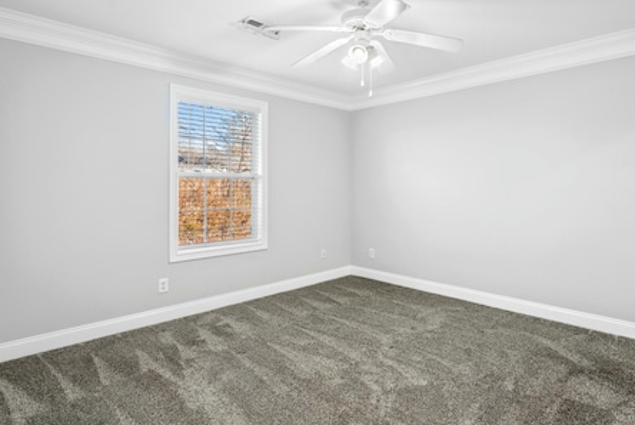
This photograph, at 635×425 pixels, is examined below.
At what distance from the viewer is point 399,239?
16.2ft

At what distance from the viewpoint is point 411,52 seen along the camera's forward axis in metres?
3.54

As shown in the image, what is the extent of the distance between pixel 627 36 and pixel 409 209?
275cm

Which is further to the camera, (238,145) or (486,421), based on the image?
(238,145)

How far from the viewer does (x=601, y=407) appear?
2147mm

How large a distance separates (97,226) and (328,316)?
6.95 ft

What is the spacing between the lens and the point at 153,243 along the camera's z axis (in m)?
3.92

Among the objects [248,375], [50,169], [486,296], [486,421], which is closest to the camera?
[486,421]

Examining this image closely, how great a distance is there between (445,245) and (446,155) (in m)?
1.02

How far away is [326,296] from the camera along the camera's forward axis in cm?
456

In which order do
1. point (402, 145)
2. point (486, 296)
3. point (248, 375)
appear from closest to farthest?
point (248, 375) < point (486, 296) < point (402, 145)

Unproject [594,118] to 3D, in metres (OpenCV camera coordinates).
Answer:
(2.42, -0.82, 3.18)

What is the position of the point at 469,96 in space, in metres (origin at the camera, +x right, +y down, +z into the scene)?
(1.66, -1.26, 4.10)

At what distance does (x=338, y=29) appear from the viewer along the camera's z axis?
8.15 ft

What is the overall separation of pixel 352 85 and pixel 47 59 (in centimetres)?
286

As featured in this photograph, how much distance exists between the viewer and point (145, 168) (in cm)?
382

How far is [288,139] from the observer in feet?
15.9

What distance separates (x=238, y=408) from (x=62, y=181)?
2.28 m

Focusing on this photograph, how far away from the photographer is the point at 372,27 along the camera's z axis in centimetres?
255

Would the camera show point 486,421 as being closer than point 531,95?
Yes

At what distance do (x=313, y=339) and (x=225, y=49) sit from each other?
2653mm

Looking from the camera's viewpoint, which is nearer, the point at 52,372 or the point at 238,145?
the point at 52,372

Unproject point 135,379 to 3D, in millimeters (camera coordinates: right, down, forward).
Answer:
(-1138, 1060, 2834)
